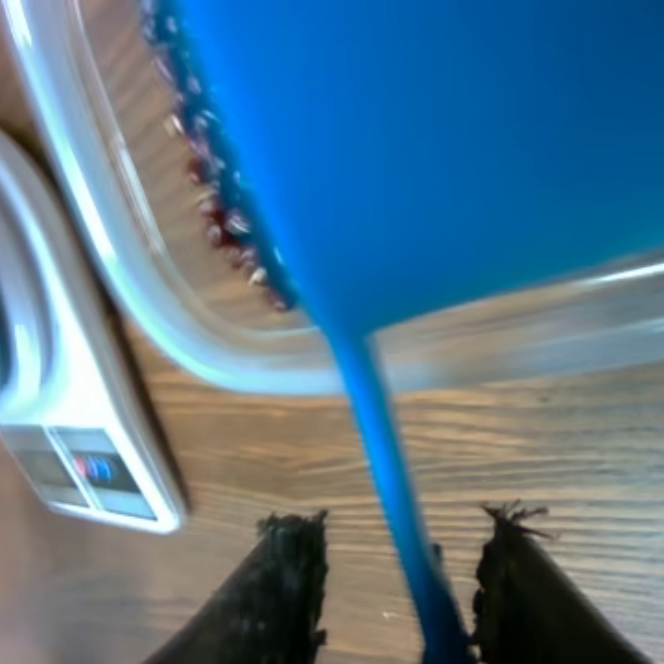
- Does the end effector need a leftward or rightward shift to align with the scale seen at [74, 421]?
- left
- How much approach distance remains between the fingertips and the scale seen at [74, 421]? (Unit: cm)
- 17.6 centimetres
